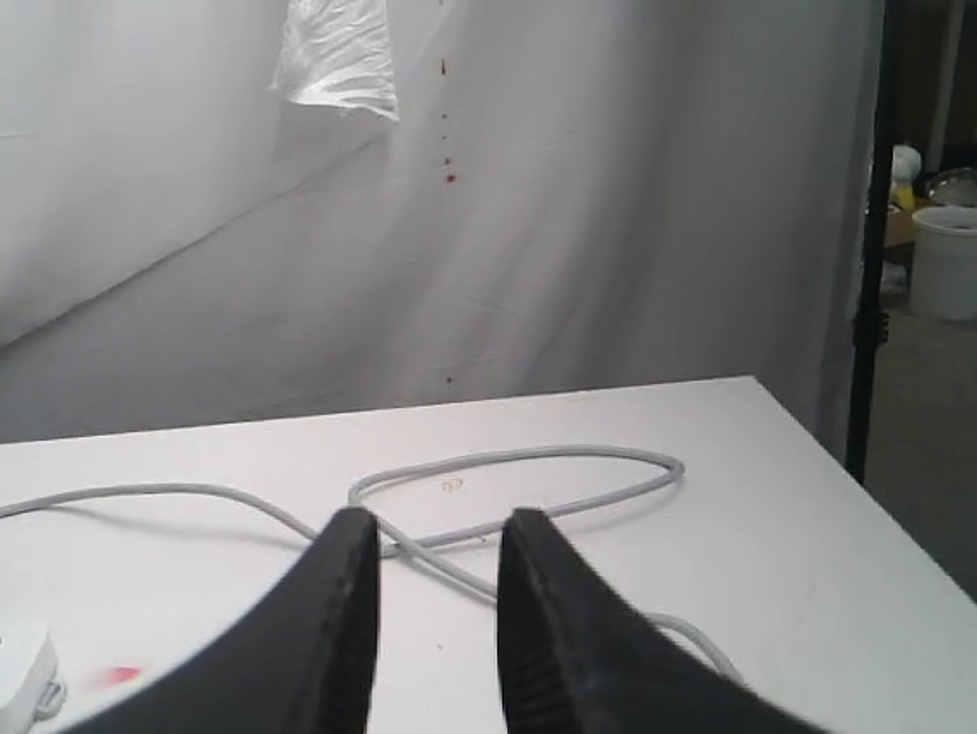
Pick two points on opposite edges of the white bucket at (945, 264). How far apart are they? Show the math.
Physical size ≈ 34.8 cm
Edge pixels: (943, 206), (943, 318)
Apparent size = 318 − 206 = 112 px
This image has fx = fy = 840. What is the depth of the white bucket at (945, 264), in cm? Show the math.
Depth = focal length × physical size ÷ apparent size = 840 × 34.8 ÷ 112 = 261.0 cm
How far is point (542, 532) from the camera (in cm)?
10.9
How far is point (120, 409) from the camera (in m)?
0.996
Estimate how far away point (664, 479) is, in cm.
60.0
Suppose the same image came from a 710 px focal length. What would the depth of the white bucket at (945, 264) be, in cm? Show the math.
Depth = focal length × physical size ÷ apparent size = 710 × 34.8 ÷ 112 = 220.6 cm
